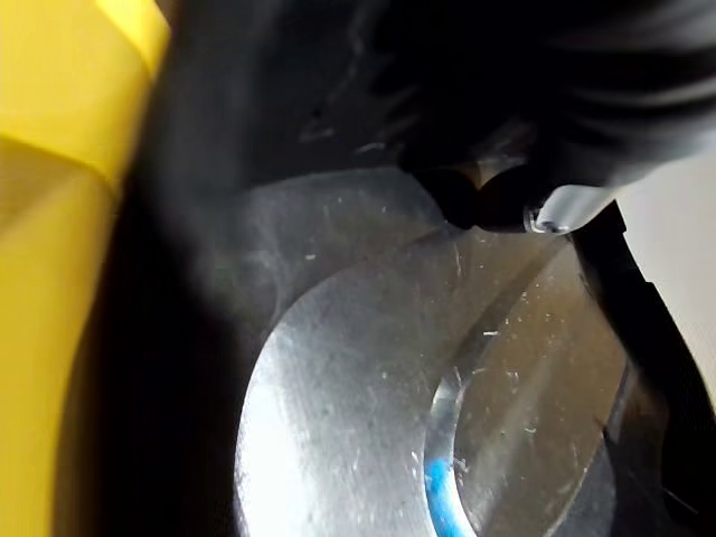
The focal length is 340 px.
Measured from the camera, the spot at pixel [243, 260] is 11.1 cm away.
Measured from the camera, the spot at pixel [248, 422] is 11.0 cm away.
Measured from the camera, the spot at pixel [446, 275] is 13.2 cm away.
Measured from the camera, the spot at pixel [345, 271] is 11.5 cm away.
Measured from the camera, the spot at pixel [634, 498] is 18.8 cm away.
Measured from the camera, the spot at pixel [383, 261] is 11.9 cm away.
